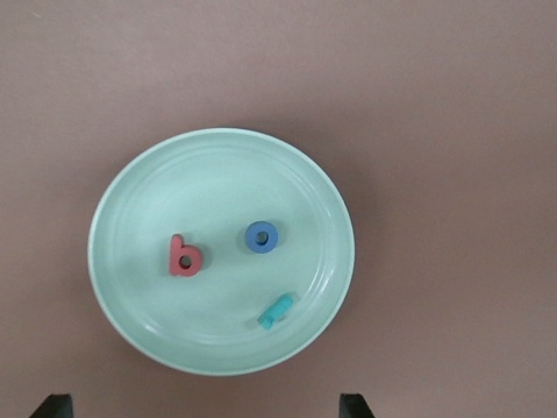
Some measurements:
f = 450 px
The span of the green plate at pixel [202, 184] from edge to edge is 197 mm.
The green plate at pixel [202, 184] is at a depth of 338 mm.
